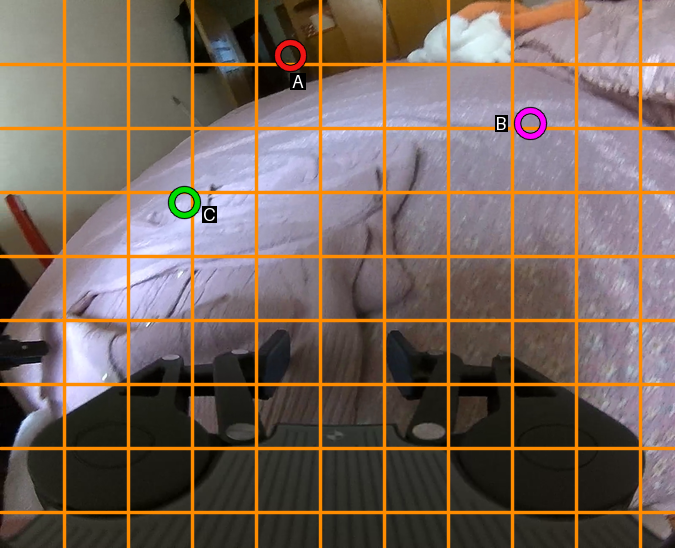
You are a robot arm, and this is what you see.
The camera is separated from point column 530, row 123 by 33 cm.
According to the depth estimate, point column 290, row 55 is 310 cm from the camera.
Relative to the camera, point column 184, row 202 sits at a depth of 48 cm.
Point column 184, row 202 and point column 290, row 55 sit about 355 cm from each other.
